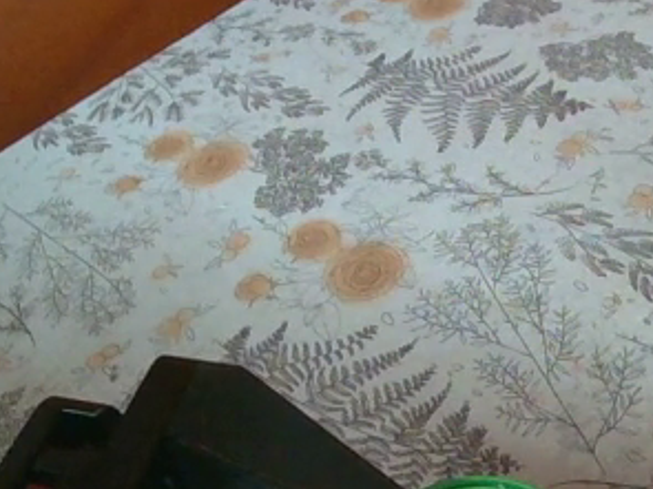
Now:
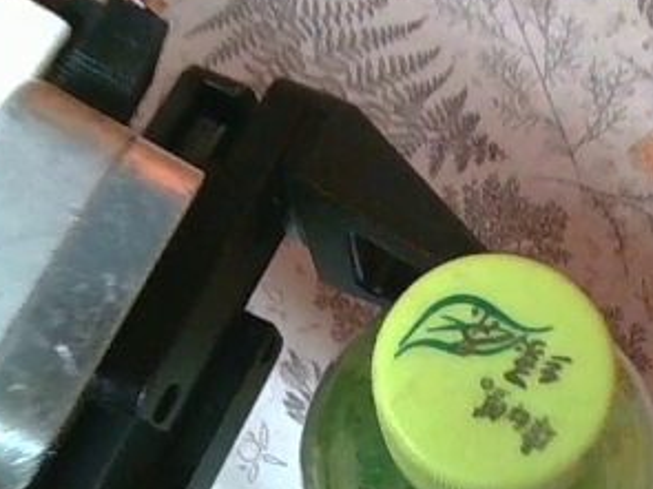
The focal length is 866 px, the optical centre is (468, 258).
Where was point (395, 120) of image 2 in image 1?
[396, 450]
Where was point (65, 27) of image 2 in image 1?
moved
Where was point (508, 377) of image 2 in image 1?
moved
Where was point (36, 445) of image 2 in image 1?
moved
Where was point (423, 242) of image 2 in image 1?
moved
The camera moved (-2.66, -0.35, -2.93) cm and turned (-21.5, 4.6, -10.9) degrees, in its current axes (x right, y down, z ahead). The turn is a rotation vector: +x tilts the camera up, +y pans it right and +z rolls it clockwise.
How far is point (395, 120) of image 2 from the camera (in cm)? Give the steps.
In image 1: (396, 450)
Lens distortion: small
Corrected for the turn = (396, 450) rotated by (21.5, -4.6, 10.9) degrees = (322, 99)
Parallax in x = 322 - 395 = -73 px
Pixels from centre = 322 - 468 = -146 px
Depth = (focal length × move right - pixels from centre × move ahead) / parallax = (866 × (-2.66) - (-146) × (-2.93)) / (-73) = (-2303.56 - 427.78) / (-73) = -2731.34 / (-73) = 37.4 cm
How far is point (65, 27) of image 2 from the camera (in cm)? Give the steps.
In image 1: it moved, so can't triangulate
Depth by eye ≈ 10.6 cm
